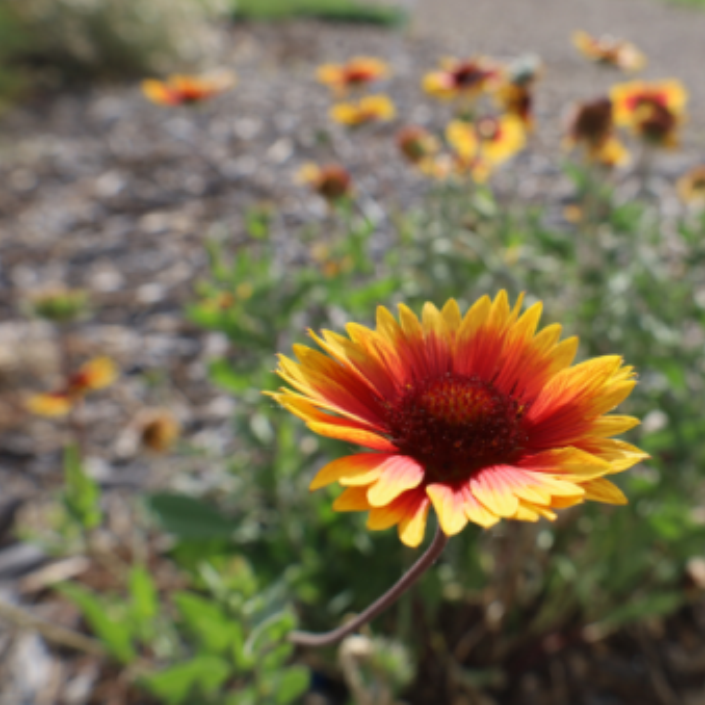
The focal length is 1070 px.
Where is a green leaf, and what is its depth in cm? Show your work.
Pixel: (190, 516)
Edge pixels: (148, 502), (233, 531)
Size in the image = √((233 − 148)² + (531 − 502)²) = 90 px
Real size ≈ 2.6 cm
Distance from the camera = focal length × real size / size in the image = 1070 × 2.6 / 90 = 30.9 cm
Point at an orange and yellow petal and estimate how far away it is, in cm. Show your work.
Pixel: (350, 471)
Edge pixels: (310, 483), (389, 456)
Size in the image = √((389 − 310)² + (483 − 456)²) = 83 px
Real size ≈ 1.4 cm
Distance from the camera = focal length × real size / size in the image = 1070 × 1.4 / 83 = 18.0 cm
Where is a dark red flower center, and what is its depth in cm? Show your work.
Pixel: (456, 425)
Edge pixels: (387, 419), (525, 433)
Size in the image = √((525 − 387)² + (433 − 419)²) = 139 px
Real size ≈ 2.7 cm
Distance from the camera = focal length × real size / size in the image = 1070 × 2.7 / 139 = 20.8 cm
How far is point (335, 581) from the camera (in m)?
0.327
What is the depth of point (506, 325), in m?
0.210
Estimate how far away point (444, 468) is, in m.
0.207
